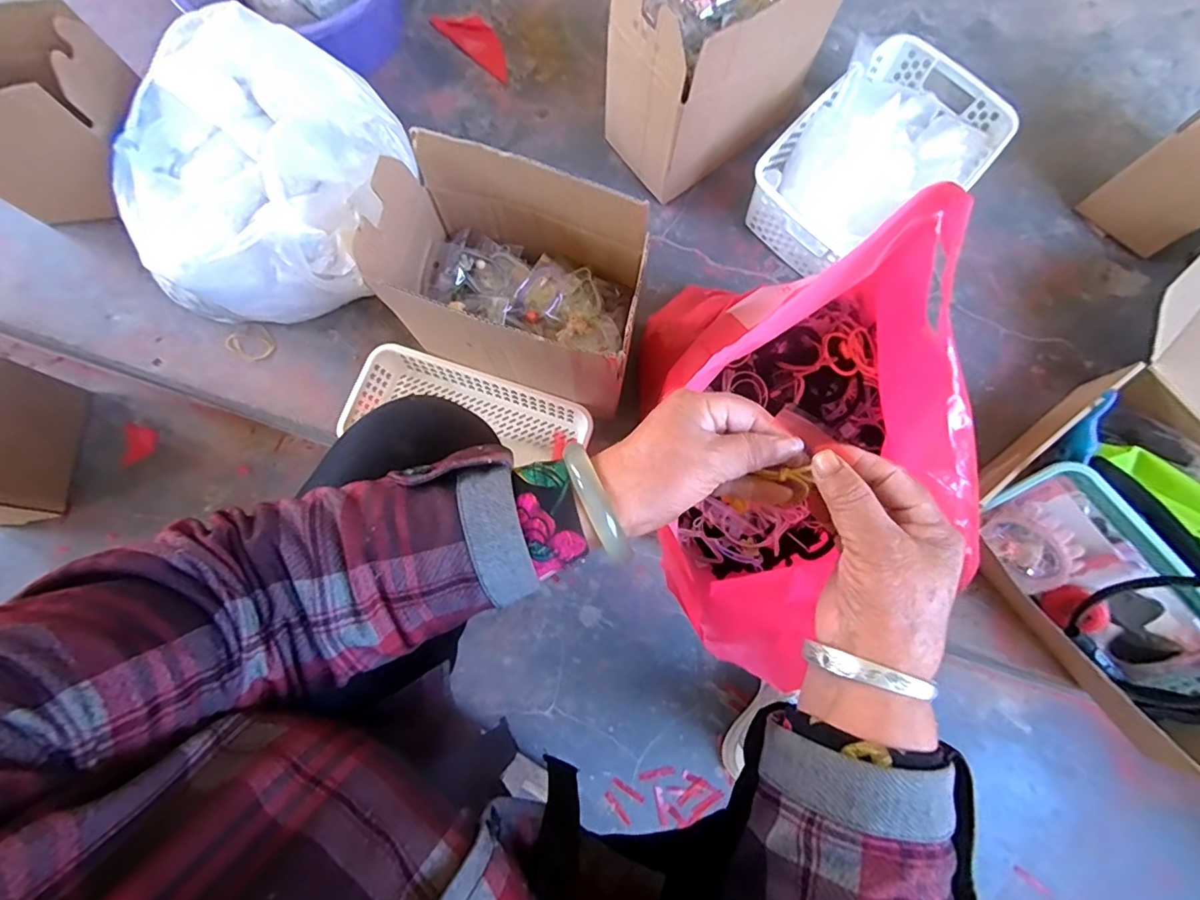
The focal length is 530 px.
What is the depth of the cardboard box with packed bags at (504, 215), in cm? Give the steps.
Edges: (359, 222), (633, 326)
Actual span ≈ 29.0 cm
Span in the image = √((633 - 359)² + (326 - 222)²) = 293 px
Distance from the camera = focal length · actual span / span in the image = 530 · 29.0 / 293 = 52.5 cm
